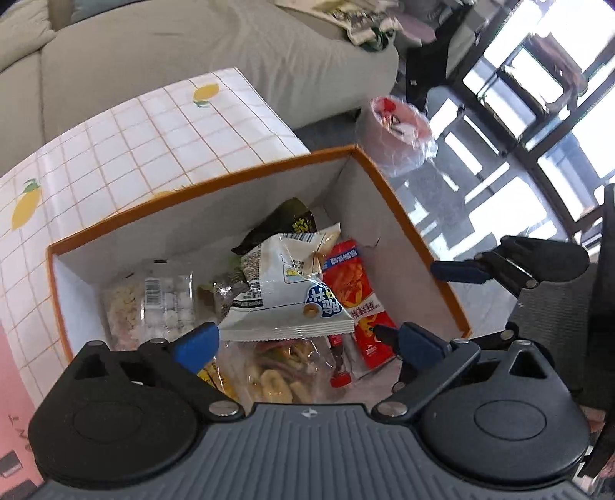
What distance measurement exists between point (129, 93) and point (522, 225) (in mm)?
1837

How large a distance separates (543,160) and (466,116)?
62.3cm

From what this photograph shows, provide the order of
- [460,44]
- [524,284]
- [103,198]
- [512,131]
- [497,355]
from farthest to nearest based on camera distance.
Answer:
[512,131]
[460,44]
[103,198]
[524,284]
[497,355]

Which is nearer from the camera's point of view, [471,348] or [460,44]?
[471,348]

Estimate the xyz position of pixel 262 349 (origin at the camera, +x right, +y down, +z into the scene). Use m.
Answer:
(-0.037, 0.074, 0.220)

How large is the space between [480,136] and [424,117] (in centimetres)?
110.2

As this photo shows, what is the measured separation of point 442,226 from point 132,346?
1.121 metres

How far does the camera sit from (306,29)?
582mm

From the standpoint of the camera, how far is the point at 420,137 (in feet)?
2.577

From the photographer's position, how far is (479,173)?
1.418 m

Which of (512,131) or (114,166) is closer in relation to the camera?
(114,166)

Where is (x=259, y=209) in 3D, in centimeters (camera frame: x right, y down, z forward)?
(-4.8, -4.7, 27.7)

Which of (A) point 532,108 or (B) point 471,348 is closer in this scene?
(B) point 471,348

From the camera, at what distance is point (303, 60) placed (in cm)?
56.3

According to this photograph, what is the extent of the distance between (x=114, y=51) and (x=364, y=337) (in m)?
0.678

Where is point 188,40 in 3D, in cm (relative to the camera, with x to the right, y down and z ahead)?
(-24.6, -44.5, 42.2)

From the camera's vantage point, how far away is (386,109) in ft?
2.725

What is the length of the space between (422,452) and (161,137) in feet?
1.369

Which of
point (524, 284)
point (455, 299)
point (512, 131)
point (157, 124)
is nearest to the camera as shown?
point (524, 284)

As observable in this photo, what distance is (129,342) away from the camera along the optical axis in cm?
21.2

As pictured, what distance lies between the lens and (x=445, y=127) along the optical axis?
155.2 centimetres

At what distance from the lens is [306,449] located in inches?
1.90

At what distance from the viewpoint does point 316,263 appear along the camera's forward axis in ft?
0.722
